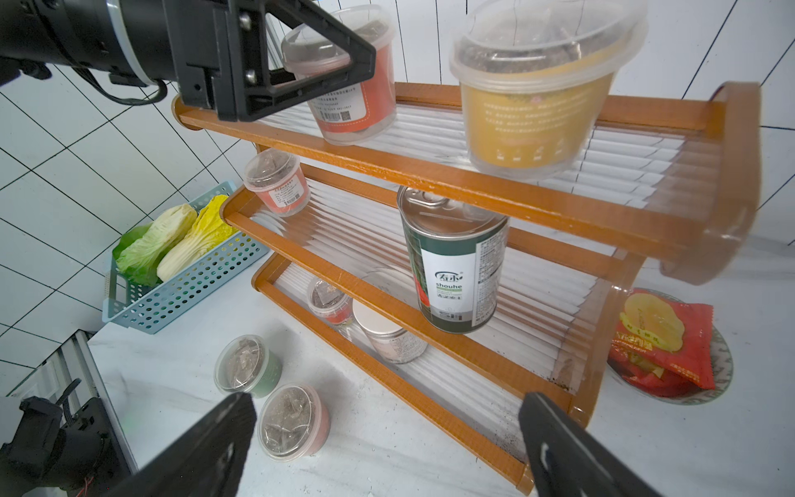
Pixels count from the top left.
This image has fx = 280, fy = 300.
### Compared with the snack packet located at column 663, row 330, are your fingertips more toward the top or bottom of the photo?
Bottom

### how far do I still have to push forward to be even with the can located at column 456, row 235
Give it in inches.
Around 3.6 in

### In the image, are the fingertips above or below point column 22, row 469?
Above

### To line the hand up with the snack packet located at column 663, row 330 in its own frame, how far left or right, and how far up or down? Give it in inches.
11.7 in right, then 4.7 in down

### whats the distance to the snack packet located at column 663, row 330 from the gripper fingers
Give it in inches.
Around 14.3 in

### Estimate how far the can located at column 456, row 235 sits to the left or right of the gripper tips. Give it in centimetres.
4.1 cm right

